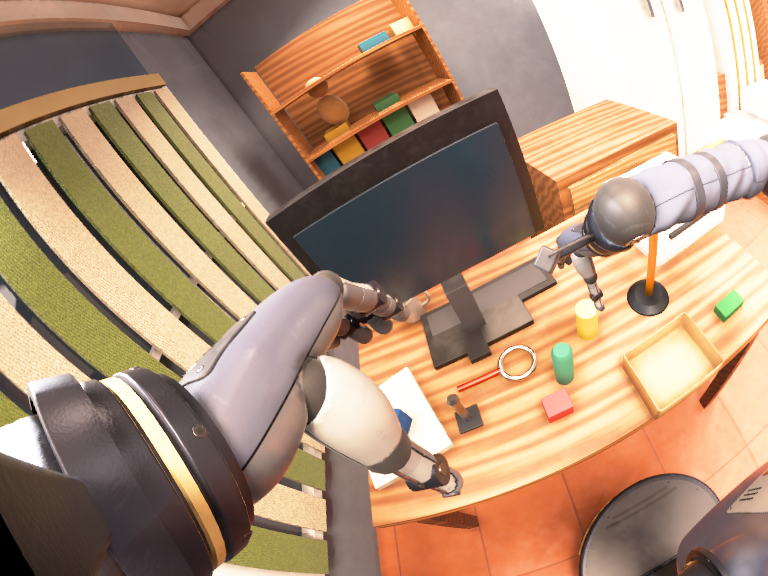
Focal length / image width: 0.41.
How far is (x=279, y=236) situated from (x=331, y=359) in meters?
0.583

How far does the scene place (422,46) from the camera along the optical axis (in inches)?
61.23

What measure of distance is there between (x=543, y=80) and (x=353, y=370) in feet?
10.291

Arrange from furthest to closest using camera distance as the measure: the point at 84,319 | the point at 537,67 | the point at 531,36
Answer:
the point at 537,67
the point at 531,36
the point at 84,319

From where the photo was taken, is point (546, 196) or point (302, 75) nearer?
point (546, 196)

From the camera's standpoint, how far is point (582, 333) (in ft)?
2.148

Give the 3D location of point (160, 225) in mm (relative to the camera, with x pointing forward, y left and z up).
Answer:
(886, 765, 214)

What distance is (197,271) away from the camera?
0.985 meters

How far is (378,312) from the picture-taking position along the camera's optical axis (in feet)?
0.628

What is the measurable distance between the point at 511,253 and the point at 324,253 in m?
0.649

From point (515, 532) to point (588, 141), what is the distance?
1601 mm

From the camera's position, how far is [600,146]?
0.930 m

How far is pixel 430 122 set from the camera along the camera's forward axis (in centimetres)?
52.2

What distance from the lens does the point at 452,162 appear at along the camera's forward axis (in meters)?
0.570

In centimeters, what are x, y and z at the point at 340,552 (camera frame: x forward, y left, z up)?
(95.3, 17.4, -105.7)

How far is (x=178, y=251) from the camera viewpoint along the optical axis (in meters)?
0.930

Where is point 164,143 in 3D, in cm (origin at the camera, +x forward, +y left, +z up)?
(102.9, 93.5, 61.6)

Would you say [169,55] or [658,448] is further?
[169,55]

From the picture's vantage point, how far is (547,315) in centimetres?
77.5

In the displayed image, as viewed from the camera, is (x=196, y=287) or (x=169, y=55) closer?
(x=196, y=287)

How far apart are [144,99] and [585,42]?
2.141 meters

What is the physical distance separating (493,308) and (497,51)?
2410 mm

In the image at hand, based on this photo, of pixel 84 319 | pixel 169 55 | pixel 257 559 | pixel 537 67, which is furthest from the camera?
pixel 537 67
